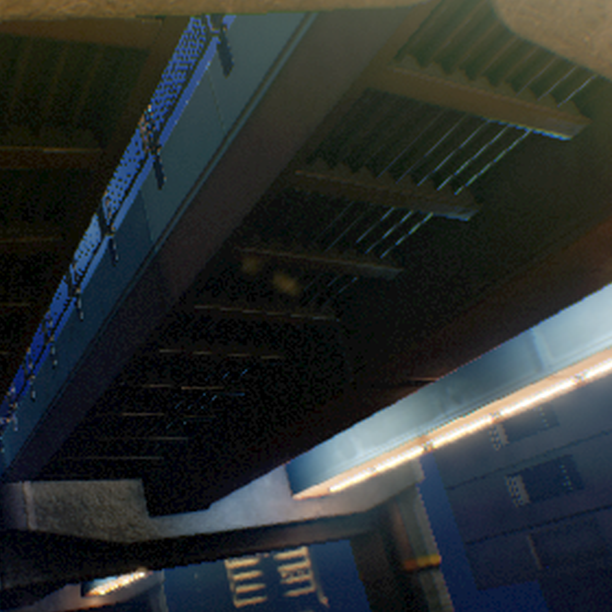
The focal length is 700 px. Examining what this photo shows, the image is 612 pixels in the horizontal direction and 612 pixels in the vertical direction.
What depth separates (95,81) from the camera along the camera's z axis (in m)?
7.51

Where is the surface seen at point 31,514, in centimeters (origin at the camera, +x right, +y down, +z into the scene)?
(-796, 607, 1863)

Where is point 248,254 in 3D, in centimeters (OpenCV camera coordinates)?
(-97, -73, 1097)

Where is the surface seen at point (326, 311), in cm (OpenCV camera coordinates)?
(28, 19, 1383)

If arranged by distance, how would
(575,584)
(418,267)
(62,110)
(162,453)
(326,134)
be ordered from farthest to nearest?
1. (575,584)
2. (162,453)
3. (418,267)
4. (326,134)
5. (62,110)

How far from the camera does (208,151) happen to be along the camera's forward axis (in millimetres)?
10831

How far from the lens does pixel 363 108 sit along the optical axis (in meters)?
9.38

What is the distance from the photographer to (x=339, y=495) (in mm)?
25106

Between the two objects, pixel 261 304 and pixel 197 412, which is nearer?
pixel 261 304

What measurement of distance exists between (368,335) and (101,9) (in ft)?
32.4

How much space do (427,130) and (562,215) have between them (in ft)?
6.86

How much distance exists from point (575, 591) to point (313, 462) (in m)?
22.6

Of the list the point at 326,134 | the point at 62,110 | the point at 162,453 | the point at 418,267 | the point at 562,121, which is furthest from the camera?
the point at 162,453

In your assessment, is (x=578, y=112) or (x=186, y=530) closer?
(x=578, y=112)

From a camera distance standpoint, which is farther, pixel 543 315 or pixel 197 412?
pixel 197 412

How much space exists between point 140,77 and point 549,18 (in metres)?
3.56

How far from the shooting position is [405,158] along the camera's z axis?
10.5m

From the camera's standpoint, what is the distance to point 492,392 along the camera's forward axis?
1781 cm

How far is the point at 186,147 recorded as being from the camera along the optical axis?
11.4 metres

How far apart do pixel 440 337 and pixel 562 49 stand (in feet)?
21.6

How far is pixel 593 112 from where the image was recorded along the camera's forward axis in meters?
10.1

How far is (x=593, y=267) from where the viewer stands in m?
11.2

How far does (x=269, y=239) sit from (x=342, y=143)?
2.00 m
